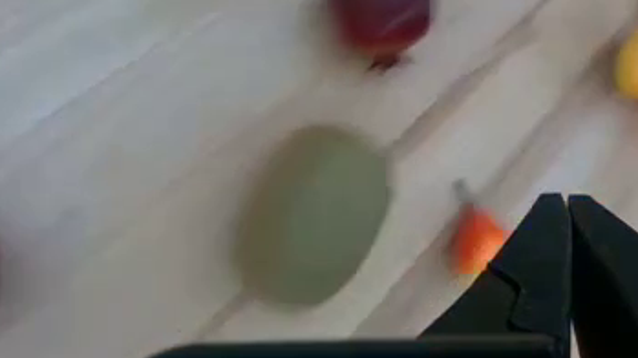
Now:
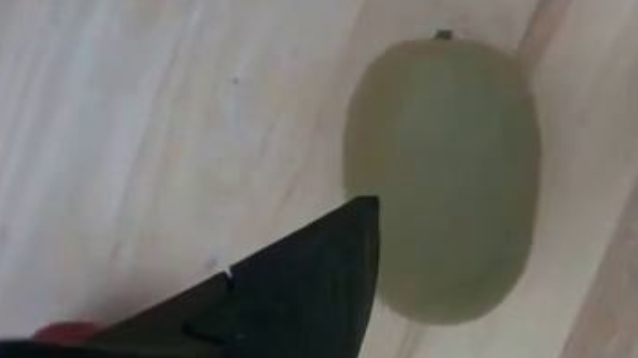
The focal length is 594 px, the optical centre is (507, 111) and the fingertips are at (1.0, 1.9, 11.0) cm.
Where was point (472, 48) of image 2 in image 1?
[360, 145]
